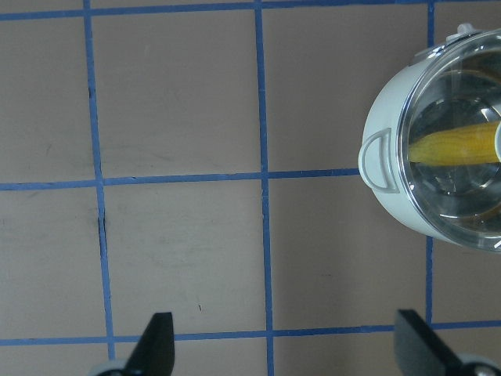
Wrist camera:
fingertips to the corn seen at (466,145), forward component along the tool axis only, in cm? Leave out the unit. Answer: 28.3
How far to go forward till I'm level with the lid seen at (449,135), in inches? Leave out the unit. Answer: 11.4
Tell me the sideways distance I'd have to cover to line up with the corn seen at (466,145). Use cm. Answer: right: 24.5
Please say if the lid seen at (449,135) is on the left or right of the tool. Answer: right
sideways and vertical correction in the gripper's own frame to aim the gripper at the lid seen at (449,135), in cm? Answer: right: 22.7 and up: 9.3
